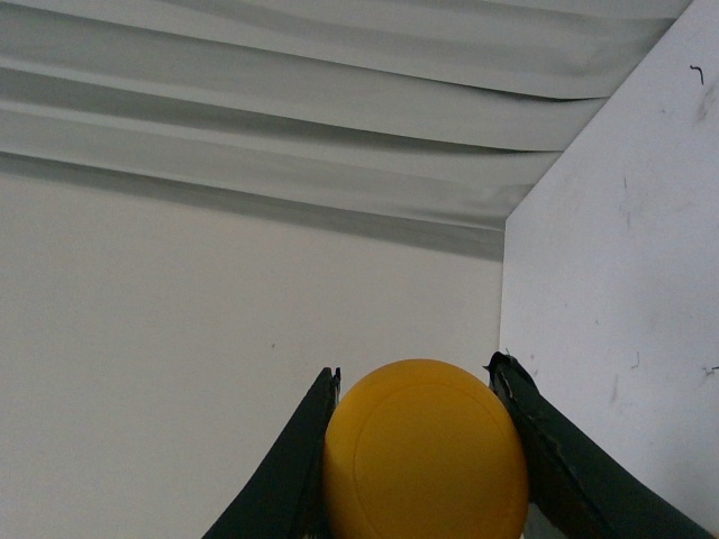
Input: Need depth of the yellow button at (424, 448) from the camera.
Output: 0.074 metres
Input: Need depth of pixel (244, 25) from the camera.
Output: 0.479 metres
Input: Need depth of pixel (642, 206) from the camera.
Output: 0.479 metres
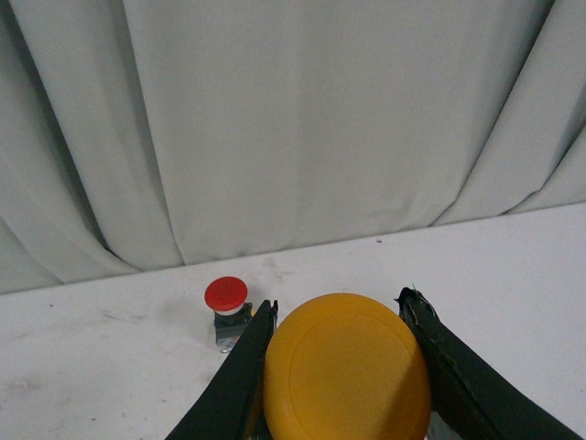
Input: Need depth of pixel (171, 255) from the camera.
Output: 0.434 metres
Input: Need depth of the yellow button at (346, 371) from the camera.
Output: 0.074 metres
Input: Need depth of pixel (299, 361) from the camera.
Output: 0.075 metres
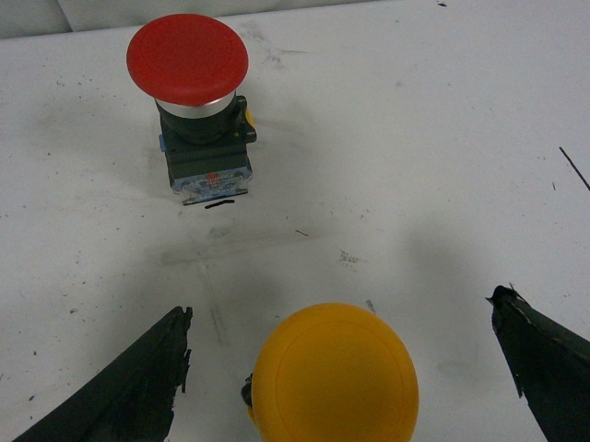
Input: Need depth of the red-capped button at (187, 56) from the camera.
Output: 0.123 metres
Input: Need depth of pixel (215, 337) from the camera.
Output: 0.156 metres
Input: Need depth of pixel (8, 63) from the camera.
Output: 0.205 metres
